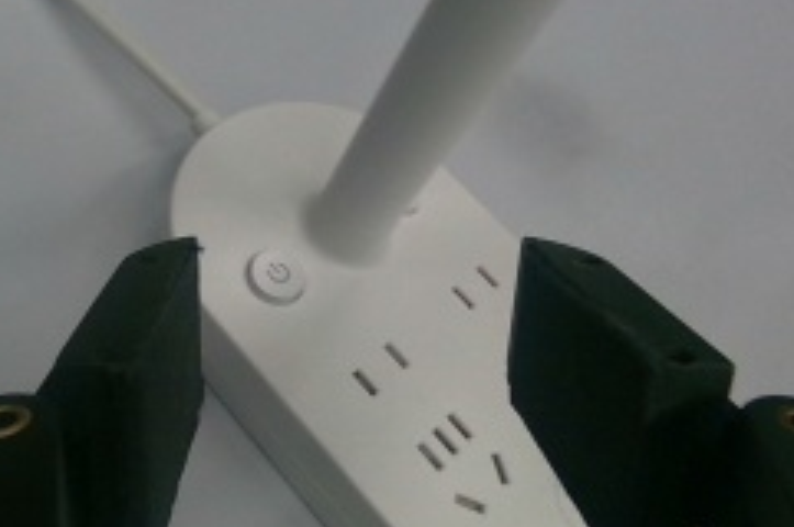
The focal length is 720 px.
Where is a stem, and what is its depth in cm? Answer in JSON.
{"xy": [453, 51], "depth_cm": 14.1}
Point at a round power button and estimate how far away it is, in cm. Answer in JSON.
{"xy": [278, 278], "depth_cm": 18.8}
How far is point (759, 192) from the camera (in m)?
0.335
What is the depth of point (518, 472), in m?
0.181
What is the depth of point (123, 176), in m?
0.231
